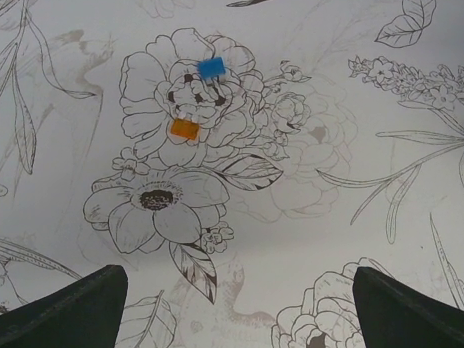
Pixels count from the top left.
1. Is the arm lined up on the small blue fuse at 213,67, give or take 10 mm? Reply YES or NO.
NO
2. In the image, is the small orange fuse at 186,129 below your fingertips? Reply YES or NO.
NO
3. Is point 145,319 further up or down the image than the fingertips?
down
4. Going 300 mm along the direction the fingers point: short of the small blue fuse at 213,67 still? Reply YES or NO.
NO
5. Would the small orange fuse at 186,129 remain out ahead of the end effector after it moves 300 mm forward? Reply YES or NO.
NO
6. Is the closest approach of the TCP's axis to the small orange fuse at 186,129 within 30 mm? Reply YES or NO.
NO
